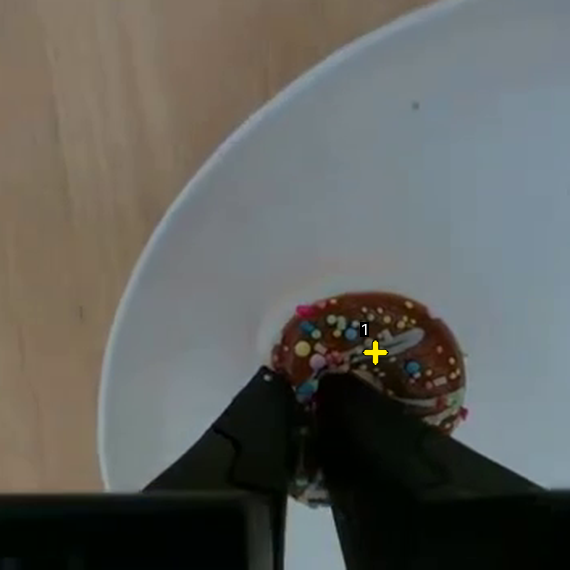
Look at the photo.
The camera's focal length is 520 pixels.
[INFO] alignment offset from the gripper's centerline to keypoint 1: right: 1.4 centimeters / up: 0.9 centimeters
